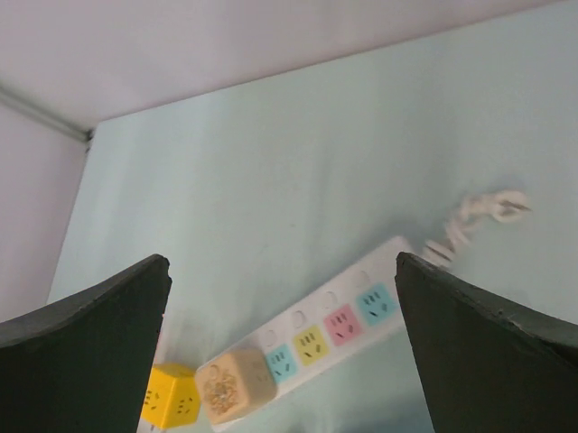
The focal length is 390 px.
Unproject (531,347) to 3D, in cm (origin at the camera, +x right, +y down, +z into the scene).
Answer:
(4.3, 2.4, 6.9)

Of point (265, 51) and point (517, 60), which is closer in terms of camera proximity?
point (517, 60)

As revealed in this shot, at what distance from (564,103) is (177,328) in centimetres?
53.9

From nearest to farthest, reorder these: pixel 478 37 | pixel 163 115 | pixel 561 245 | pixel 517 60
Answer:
1. pixel 561 245
2. pixel 517 60
3. pixel 478 37
4. pixel 163 115

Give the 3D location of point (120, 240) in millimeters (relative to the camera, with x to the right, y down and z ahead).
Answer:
(-295, 42, 672)

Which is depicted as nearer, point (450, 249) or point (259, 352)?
point (450, 249)

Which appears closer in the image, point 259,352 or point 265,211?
point 259,352

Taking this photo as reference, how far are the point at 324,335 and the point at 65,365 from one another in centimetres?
35.5

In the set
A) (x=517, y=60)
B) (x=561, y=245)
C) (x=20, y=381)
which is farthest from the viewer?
(x=517, y=60)

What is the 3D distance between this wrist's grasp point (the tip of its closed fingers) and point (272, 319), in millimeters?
313

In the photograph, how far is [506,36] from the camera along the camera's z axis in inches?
17.42

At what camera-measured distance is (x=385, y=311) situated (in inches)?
15.18

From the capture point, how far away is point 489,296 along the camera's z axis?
102mm

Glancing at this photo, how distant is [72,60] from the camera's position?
0.64 metres

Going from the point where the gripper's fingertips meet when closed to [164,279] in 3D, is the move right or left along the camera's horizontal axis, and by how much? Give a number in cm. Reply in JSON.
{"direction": "left", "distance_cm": 4.3}

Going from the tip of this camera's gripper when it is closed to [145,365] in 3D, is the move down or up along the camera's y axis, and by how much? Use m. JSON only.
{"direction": "down", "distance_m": 0.030}

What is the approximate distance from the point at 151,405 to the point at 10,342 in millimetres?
456

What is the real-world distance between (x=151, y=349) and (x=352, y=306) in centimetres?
30.1

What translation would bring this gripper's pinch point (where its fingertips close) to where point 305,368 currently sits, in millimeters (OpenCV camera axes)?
(20, 142, 258)

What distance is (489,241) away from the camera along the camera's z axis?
1.268ft

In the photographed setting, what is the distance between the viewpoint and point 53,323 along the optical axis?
0.08 metres

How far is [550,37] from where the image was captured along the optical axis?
16.46 inches

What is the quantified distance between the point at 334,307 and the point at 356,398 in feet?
0.32

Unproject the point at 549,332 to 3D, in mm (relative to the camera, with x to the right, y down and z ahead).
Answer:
(50, 23, 75)

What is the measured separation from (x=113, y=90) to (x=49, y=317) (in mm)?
728

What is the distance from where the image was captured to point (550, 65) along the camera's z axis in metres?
0.41

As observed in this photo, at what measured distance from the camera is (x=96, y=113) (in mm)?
797
